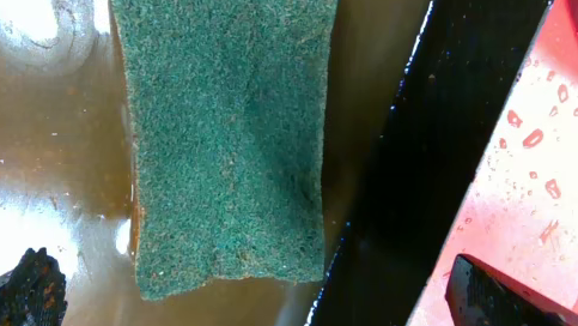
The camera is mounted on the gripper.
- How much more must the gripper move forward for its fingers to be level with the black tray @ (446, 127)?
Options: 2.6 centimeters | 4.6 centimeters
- 2.6 centimeters
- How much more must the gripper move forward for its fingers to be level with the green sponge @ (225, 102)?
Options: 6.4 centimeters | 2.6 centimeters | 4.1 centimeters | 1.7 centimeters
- 4.1 centimeters
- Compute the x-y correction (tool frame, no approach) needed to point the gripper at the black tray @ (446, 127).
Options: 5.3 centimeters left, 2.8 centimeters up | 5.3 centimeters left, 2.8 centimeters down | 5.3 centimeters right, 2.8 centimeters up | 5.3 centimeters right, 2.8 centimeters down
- 5.3 centimeters right, 2.8 centimeters up
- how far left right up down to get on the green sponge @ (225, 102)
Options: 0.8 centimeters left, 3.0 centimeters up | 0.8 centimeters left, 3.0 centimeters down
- 0.8 centimeters left, 3.0 centimeters up
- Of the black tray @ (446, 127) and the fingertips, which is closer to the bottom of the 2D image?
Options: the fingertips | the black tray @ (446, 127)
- the fingertips
